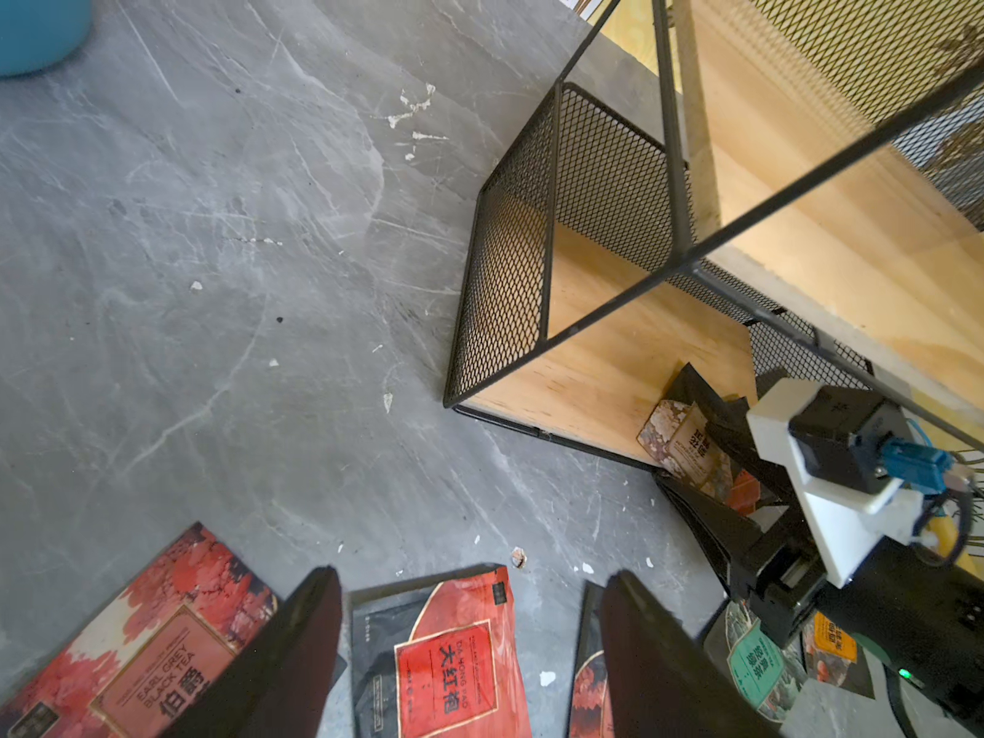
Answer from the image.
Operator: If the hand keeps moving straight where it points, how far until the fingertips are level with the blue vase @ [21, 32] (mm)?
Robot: around 152 mm
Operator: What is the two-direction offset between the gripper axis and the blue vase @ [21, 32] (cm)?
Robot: 18.9 cm to the left; 12.5 cm up
